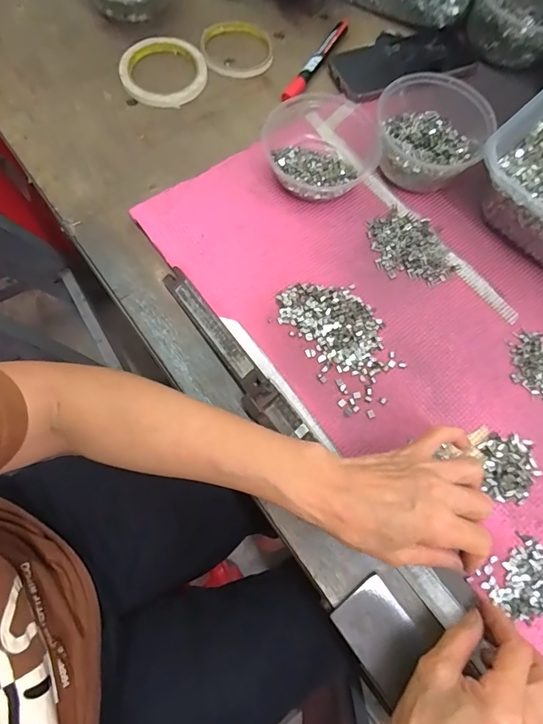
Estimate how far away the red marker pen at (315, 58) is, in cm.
51.2
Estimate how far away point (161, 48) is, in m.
0.497
